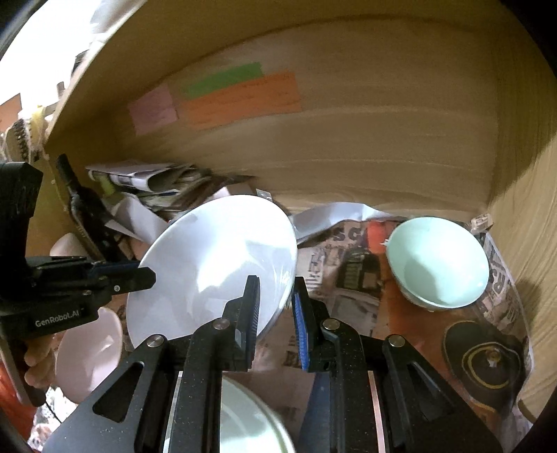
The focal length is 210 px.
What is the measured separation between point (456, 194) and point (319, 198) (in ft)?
0.864

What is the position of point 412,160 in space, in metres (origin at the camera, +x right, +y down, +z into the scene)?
(0.218, -0.108, 0.278)

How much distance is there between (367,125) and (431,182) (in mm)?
148

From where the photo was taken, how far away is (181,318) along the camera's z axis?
0.456 ft

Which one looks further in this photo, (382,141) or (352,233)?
(352,233)

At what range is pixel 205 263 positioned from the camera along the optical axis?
0.163m

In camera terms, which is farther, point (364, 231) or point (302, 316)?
point (364, 231)

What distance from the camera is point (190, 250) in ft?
0.530

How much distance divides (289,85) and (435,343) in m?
0.387

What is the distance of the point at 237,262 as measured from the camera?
0.509 feet

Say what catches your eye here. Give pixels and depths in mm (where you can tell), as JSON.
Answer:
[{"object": "white bowl", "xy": [251, 418]}, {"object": "pink bowl", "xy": [91, 352]}, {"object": "pale green bowl", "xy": [439, 261], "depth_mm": 235}, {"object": "yellow ring", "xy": [487, 355]}]

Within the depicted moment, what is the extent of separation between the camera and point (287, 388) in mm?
164

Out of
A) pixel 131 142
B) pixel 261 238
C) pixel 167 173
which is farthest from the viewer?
pixel 131 142

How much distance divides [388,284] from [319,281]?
92 millimetres

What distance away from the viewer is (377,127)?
268mm

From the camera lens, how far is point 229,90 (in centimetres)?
29.9

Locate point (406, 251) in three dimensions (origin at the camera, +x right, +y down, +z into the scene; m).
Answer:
(0.175, 0.030, 0.247)

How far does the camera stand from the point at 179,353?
0.063m
